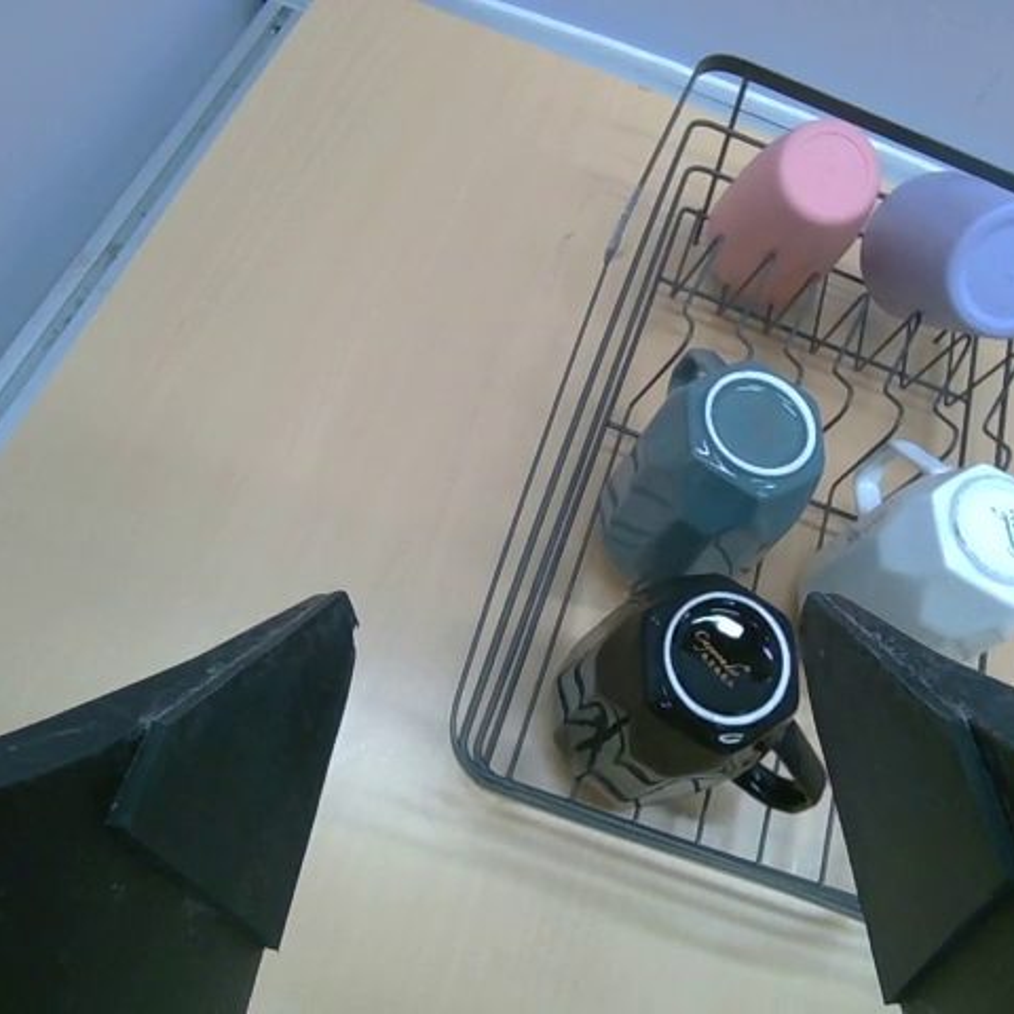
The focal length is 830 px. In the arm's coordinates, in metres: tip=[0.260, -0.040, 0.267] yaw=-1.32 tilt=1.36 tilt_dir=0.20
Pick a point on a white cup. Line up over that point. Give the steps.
White cup: at (953, 558)
Spot straight below the gripper: (472, 802)
Error right in the picture ~ 0.169 m
Error up in the picture ~ 0.074 m
Picture right, in the arm's axes = (cos(yaw), sin(yaw)) = (cos(-1.32), sin(-1.32)) = (0.248, -0.969)
Picture up, in the arm's axes = (-sin(yaw), cos(yaw)) = (0.969, 0.248)
Move = error right * picture right + error up * picture up = 0.169 * (0.248, -0.969) + 0.074 * (0.969, 0.248) = (0.114, -0.145) m
New position = tip + move = (0.260, -0.040) + (0.114, -0.145) = (0.374, -0.185) m
Distance to move = sqrt(0.114**2 + (-0.145)**2) = 0.184 m
Lined up before moving (within 0.02 m)? 0.184 >= 0.02, so no
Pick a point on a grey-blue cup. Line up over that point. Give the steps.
Grey-blue cup: at (723, 470)
Spot straight below the gripper: (472, 802)
Error right in the picture ~ 0.077 m
Error up in the picture ~ 0.104 m
Picture right, in the arm's axes = (cos(yaw), sin(yaw)) = (cos(-1.32), sin(-1.32)) = (0.248, -0.969)
Picture up, in the arm's axes = (-sin(yaw), cos(yaw)) = (0.969, 0.248)
Move = error right * picture right + error up * picture up = 0.077 * (0.248, -0.969) + 0.104 * (0.969, 0.248) = (0.120, -0.049) m
New position = tip + move = (0.260, -0.040) + (0.120, -0.049) = (0.380, -0.089) m
Distance to move = sqrt(0.120**2 + (-0.049)**2) = 0.130 m
Lined up before moving (within 0.02 m)? 0.130 >= 0.02, so no
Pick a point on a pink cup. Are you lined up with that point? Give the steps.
Pink cup: at (799, 205)
Spot straight below the gripper: (472, 802)
Error right in the picture ~ 0.127 m
Error up in the picture ~ 0.253 m
Picture right, in the arm's axes = (cos(yaw), sin(yaw)) = (cos(-1.32), sin(-1.32)) = (0.248, -0.969)
Picture up, in the arm's axes = (-sin(yaw), cos(yaw)) = (0.969, 0.248)
Move = error right * picture right + error up * picture up = 0.127 * (0.248, -0.969) + 0.253 * (0.969, 0.248) = (0.277, -0.060) m
New position = tip + move = (0.260, -0.040) + (0.277, -0.060) = (0.537, -0.100) m
Distance to move = sqrt(0.277**2 + (-0.060)**2) = 0.283 m
Lined up (within 0.02 m)? 0.283 >= 0.02, so no
